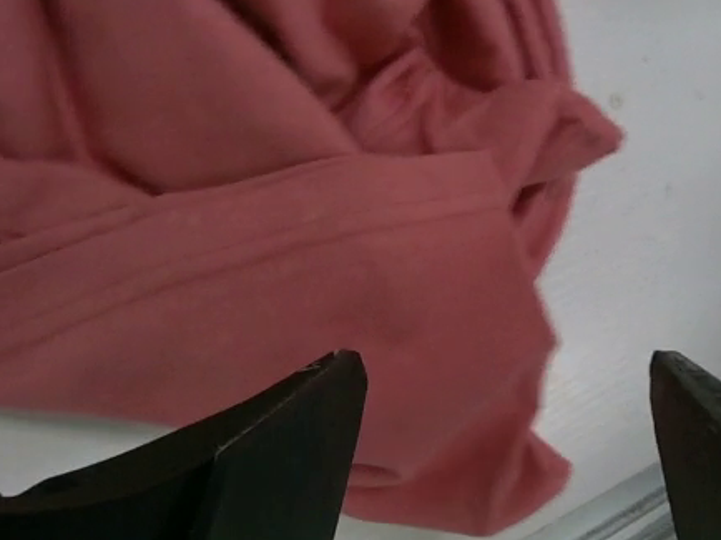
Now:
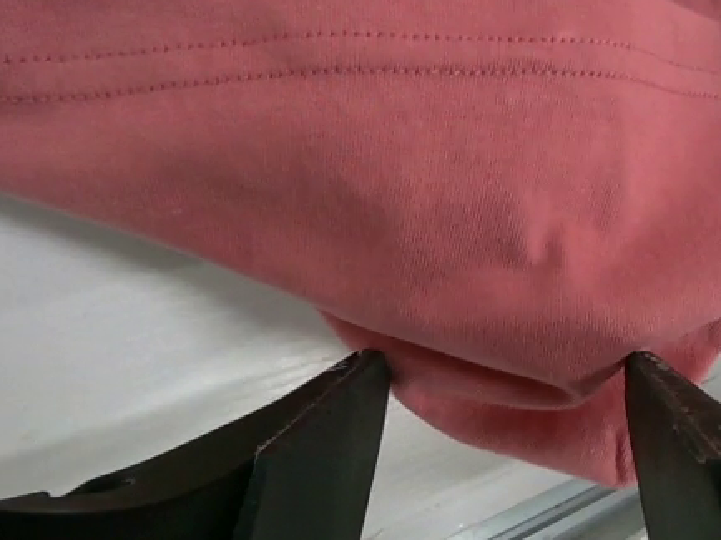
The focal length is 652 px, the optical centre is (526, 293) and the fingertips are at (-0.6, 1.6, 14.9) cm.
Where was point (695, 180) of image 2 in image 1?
[472, 278]
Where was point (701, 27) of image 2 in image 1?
[462, 162]
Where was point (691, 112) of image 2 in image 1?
[460, 227]
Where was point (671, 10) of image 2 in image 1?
[420, 163]
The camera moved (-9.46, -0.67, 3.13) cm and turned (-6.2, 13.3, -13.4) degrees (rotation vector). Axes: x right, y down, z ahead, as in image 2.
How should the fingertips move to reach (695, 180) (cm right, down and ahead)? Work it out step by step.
Same point in image 1: (472, 278)
Lens distortion: small
With the camera's turn undone = (472, 278) rotated by (6.2, -13.3, 13.4) degrees = (328, 174)
Disparity in x = 328 - 695 = -367 px
Pixels from centre = 328 - 526 = -198 px
Depth = (focal length * move right - pixels from centre * move ahead) / disparity = (652 * (-9.46) - (-198) * 3.13) / (-367) = (-6167.92 - (-619.74)) / (-367) = -5548.18 / (-367) = 15.1 cm
Right of the camera = (x - centre x) * depth / focal length = (695 - 526) * 15.1 / 652 = 3.9 cm
Down from the camera = (y - centre y) * depth / focal length = (180 - 293) * 15.1 / 652 = -2.6 cm
Offset = (right, down, depth) - fingertips = (3.9, -2.6, 15.1) - (-0.6, 1.6, 14.9) = (4.5, -4.2, 0.2) cm
Would the fingertips close on that exact spot? no
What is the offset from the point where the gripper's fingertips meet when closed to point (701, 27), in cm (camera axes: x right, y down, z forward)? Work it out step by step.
Same point in image 1: (462, 162)
Lens distortion: small
With the camera's turn undone = (462, 162) rotated by (6.2, -13.3, 13.4) degrees = (344, 48)
Disparity in x = 344 - 701 = -357 px
Pixels from centre = 344 - 526 = -182 px
Depth = (focal length * move right - pixels from centre * move ahead) / disparity = (652 * (-9.46) - (-182) * 3.13) / (-357) = (-6167.92 - (-569.66)) / (-357) = -5598.26 / (-357) = 15.7 cm
Right of the camera = (x - centre x) * depth / focal length = (701 - 526) * 15.7 / 652 = 4.2 cm
Down from the camera = (y - centre y) * depth / focal length = (27 - 293) * 15.7 / 652 = -6.4 cm
Offset = (right, down, depth) - fingertips = (4.2, -6.4, 15.7) - (-0.6, 1.6, 14.9) = (4.8, -8.0, 0.8) cm
Would the fingertips close on that exact spot? no
